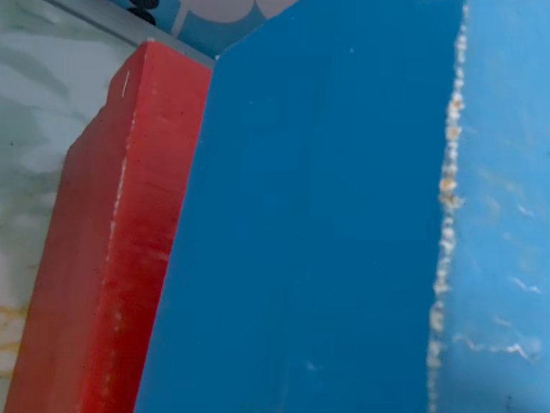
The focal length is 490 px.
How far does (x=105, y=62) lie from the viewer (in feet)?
1.20

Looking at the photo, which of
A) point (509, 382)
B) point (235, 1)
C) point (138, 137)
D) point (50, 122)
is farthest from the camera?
point (235, 1)

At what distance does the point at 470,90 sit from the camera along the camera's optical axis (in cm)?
8.2

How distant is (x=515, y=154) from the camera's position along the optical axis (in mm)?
87

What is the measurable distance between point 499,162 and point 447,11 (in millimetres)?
28

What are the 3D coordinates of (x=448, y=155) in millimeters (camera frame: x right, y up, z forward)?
(29, 8, 77)

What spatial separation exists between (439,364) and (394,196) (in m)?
0.03

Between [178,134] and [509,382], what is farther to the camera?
[178,134]

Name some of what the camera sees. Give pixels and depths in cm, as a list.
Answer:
- red box (99,311): 19.9 cm
- blue box (461,199): 7.6 cm

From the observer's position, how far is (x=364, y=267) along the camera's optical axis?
3.33 inches

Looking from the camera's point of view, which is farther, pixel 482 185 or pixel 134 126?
pixel 134 126

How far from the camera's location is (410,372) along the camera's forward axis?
70mm

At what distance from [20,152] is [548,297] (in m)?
0.30

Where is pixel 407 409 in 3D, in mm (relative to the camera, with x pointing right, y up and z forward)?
(20, -28, 69)

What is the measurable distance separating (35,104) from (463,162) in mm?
306

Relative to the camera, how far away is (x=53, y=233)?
0.30m

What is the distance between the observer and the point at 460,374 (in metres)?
0.07

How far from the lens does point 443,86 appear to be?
0.08 meters
